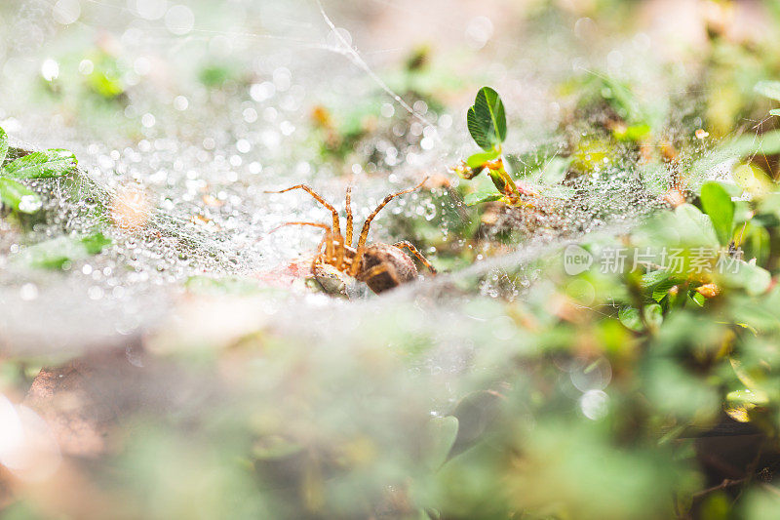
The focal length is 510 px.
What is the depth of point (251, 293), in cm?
7.7
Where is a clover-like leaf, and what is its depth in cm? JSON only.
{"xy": [487, 119], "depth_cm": 7.8}
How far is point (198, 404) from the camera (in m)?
0.080
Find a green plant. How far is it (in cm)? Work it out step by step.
Location: (491, 150)
Edge pixels: (483, 87), (493, 200)
Apparent size = sqrt((493 - 483)^2 + (200 - 87)^2) = 113 px
Actual size: about 1.8 cm
Depth = focal length * actual size / apparent size = 510 * 1.8 / 113 = 8.1 cm
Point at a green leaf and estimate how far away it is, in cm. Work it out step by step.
Location: (60, 252)
Edge pixels: (14, 260), (110, 241)
Apparent size = sqrt((110 - 14)^2 + (260 - 241)^2) = 98 px
Actual size: about 1.5 cm
Depth = focal length * actual size / apparent size = 510 * 1.5 / 98 = 7.8 cm
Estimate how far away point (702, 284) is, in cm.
6.9
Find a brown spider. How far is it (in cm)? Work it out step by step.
Location: (362, 255)
Edge pixels: (266, 192), (434, 274)
Apparent size = sqrt((434 - 266)^2 + (274 - 192)^2) = 187 px
Actual size: about 2.9 cm
Depth = focal length * actual size / apparent size = 510 * 2.9 / 187 = 7.9 cm
